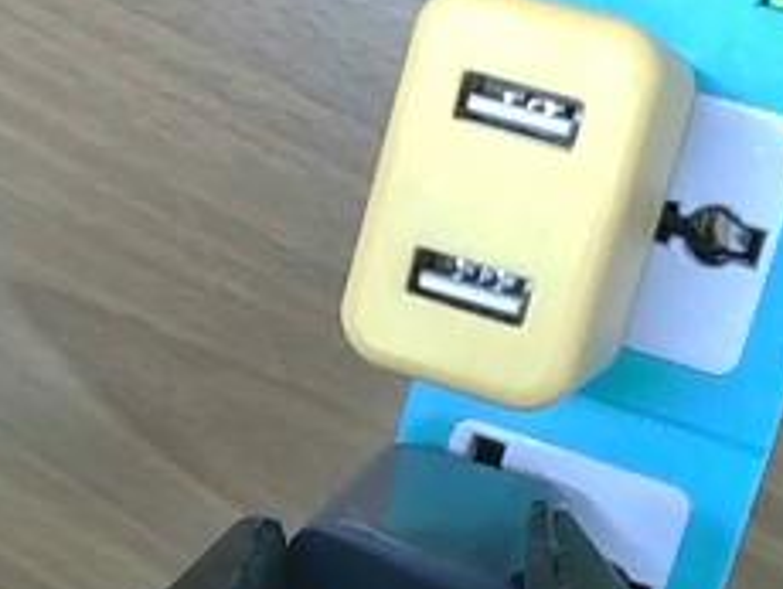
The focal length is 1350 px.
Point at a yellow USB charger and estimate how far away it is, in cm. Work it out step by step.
Position in the image: (536, 124)
Edge pixels: (466, 390), (568, 9)
Size in pixels = √((568 − 466)² + (390 − 9)²) = 394 px
Actual size ≈ 3.9 cm
Distance from the camera = focal length × actual size ÷ size in pixels = 1350 × 3.9 ÷ 394 = 13.4 cm
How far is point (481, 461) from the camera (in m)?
0.18
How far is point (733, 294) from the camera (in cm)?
17.1
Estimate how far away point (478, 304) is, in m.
0.14
